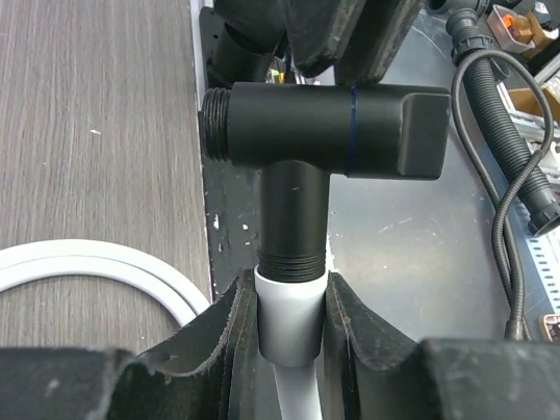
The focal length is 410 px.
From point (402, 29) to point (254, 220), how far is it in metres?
0.307

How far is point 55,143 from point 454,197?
0.469 meters

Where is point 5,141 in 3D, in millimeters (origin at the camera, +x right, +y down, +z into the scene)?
(-226, -56, 347)

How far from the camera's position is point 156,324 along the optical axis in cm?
32.5

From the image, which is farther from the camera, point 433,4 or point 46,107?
point 433,4

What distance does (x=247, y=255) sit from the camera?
0.386 metres

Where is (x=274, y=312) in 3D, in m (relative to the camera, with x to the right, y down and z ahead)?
(-0.002, 0.029, 0.117)

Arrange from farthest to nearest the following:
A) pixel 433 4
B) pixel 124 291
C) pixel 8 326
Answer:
pixel 433 4
pixel 124 291
pixel 8 326

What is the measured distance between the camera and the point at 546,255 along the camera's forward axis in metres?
0.571

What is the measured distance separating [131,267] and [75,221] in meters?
0.061

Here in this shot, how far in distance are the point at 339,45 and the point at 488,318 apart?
0.467 meters

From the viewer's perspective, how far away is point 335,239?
0.435 m

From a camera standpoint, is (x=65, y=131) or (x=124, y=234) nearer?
(x=124, y=234)

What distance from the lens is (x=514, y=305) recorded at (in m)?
0.471

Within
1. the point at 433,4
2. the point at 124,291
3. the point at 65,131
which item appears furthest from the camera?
the point at 433,4

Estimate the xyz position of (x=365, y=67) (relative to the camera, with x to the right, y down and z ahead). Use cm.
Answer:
(2.4, -3.9, 11.2)

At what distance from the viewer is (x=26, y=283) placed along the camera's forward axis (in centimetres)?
30.4

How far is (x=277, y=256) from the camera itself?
11.5 cm

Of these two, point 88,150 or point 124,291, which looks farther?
point 88,150

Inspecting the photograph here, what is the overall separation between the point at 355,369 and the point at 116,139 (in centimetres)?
37.4

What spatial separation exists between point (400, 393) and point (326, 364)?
0.221ft

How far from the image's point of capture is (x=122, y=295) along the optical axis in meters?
0.325

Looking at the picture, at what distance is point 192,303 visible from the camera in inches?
13.11
